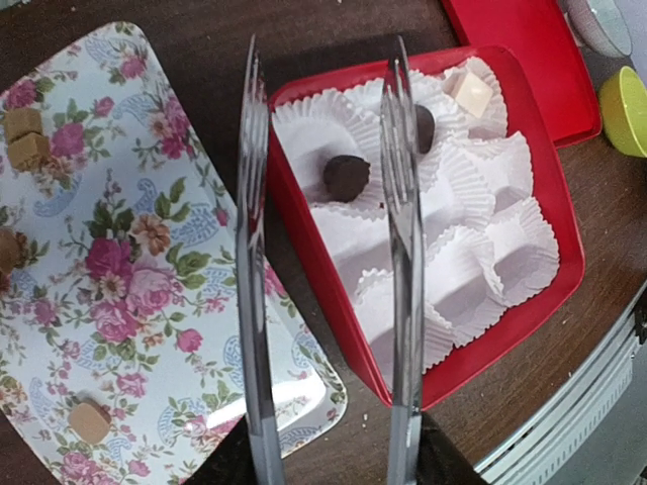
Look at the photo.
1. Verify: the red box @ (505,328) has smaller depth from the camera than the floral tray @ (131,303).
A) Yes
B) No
B) No
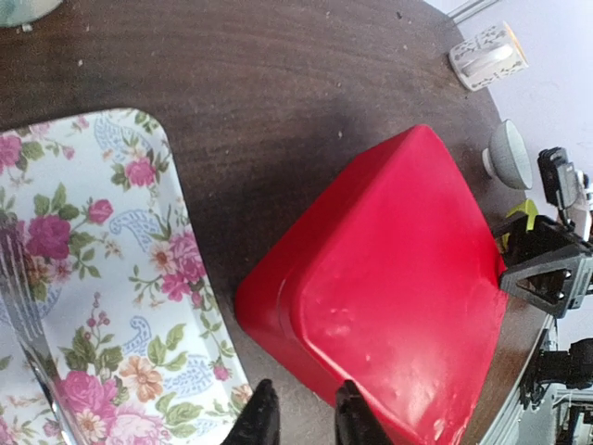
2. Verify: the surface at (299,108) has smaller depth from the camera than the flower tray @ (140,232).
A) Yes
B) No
B) No
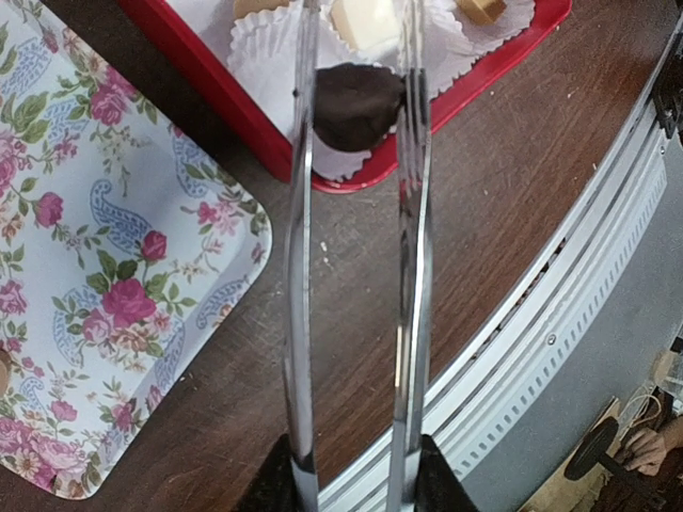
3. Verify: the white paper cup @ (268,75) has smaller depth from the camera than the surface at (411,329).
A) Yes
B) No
B) No
